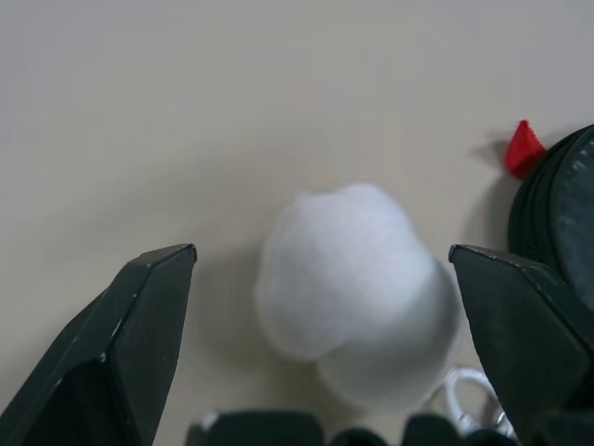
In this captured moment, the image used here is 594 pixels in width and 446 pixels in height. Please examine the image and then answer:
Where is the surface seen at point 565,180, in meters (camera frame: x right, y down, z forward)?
(0.108, -0.017, 0.155)

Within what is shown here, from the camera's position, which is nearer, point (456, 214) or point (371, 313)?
point (371, 313)

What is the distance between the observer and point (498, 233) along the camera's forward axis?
0.513ft

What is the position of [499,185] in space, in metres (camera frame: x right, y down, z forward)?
(0.089, -0.017, 0.170)

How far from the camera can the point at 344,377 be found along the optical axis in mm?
100

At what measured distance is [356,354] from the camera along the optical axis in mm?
96

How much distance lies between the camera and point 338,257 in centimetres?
9.8

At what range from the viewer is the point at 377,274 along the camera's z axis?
0.097 meters

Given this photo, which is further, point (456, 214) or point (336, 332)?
point (456, 214)

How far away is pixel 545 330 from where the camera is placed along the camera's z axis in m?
0.067

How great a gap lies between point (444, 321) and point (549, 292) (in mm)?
35

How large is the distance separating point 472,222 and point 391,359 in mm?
86

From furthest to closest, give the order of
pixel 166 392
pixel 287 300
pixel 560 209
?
1. pixel 560 209
2. pixel 287 300
3. pixel 166 392

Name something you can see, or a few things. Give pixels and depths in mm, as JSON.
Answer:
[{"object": "white ball", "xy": [356, 282], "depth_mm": 96}]

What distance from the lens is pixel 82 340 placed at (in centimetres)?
6.1

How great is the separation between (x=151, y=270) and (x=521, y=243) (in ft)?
0.438

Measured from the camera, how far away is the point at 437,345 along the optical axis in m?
0.099
